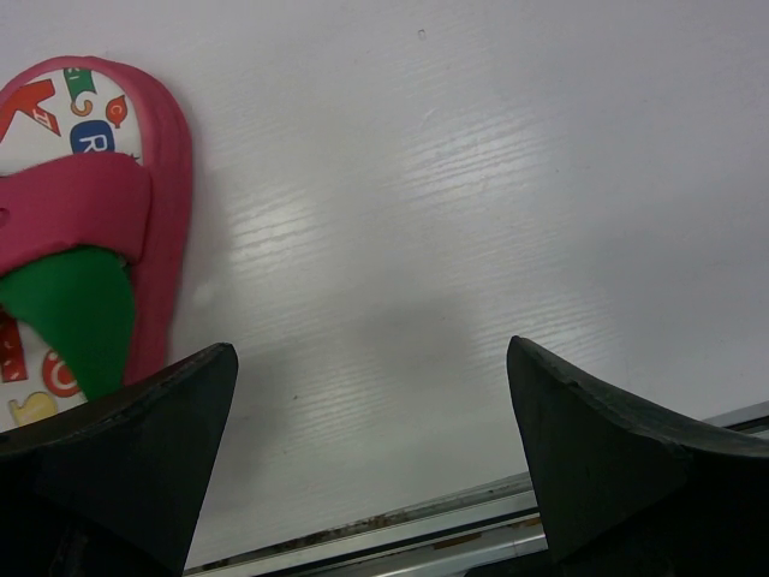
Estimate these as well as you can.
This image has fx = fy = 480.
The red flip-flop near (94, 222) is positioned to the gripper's left.
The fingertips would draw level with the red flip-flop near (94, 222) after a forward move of 0.068 meters.
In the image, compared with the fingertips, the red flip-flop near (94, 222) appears higher.
